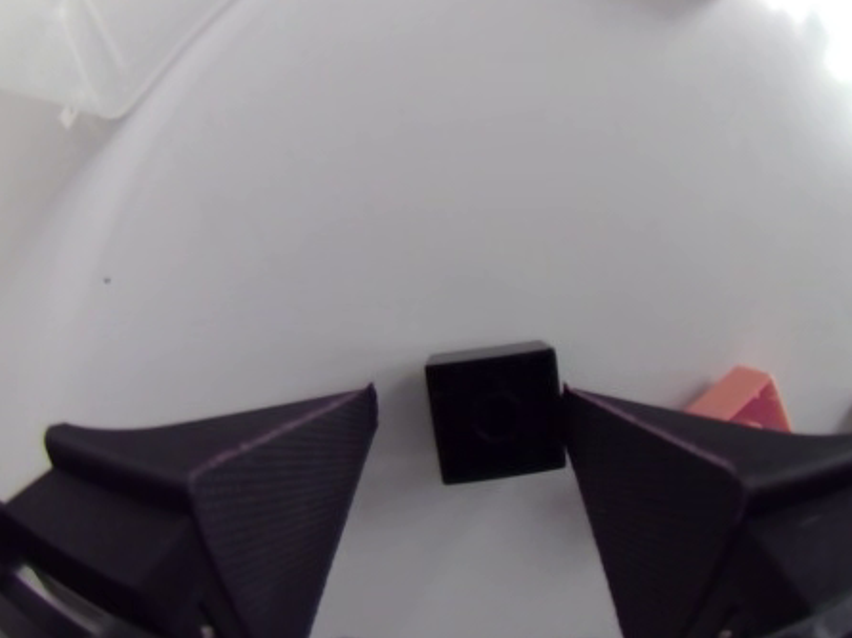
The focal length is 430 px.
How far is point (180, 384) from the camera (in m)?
0.122
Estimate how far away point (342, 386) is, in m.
0.123
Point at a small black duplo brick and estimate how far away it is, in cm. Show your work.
Pixel: (493, 411)
Opposite edges: (433, 421), (561, 403)
Size in pixels = √((561 - 433)² + (421 - 403)²) = 129 px
Physical size ≈ 3.2 cm
Distance = focal length × physical size / size in pixels = 430 × 3.2 / 129 = 10.7 cm
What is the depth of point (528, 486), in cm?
12.3
